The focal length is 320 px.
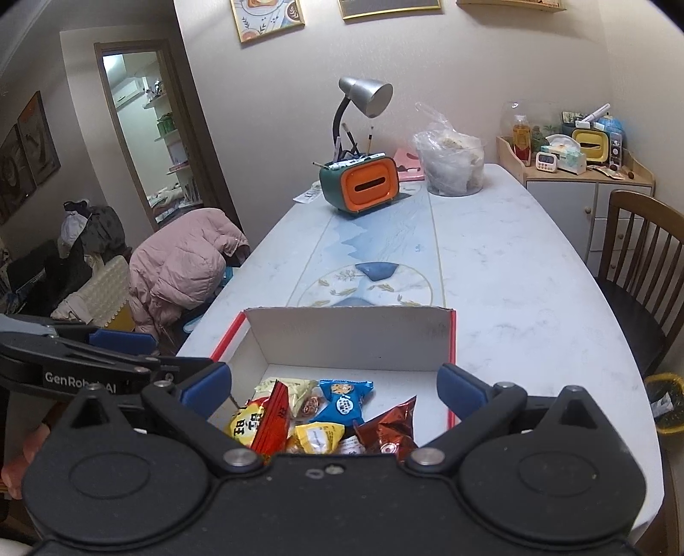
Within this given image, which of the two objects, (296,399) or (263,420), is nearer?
(263,420)

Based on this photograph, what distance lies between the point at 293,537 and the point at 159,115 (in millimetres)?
3682

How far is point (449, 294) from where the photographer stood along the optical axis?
1.734 feet

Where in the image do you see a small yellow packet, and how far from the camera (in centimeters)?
[318, 436], 29.2 centimeters

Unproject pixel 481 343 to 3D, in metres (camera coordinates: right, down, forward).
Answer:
(0.211, 0.075, 0.424)

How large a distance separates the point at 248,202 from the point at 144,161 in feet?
8.569

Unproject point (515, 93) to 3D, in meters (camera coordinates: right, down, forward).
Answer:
(0.713, -0.788, 0.937)

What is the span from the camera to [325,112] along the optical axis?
1174mm

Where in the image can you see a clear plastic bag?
(450, 165)

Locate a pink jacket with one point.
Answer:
(181, 263)

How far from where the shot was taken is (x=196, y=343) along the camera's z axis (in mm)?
569

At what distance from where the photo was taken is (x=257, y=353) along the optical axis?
456 millimetres

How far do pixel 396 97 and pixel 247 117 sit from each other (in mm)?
660

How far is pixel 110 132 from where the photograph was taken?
1.620 m

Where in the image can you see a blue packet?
[343, 400]

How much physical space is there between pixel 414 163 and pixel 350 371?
1.033 meters

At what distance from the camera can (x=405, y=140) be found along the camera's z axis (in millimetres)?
1185

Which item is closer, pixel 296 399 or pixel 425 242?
pixel 296 399

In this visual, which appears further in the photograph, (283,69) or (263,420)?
(283,69)

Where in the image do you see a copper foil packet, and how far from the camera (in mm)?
[388,430], 260 mm

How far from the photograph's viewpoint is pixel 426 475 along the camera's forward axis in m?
0.052

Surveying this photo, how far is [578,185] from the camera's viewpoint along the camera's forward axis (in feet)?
2.612
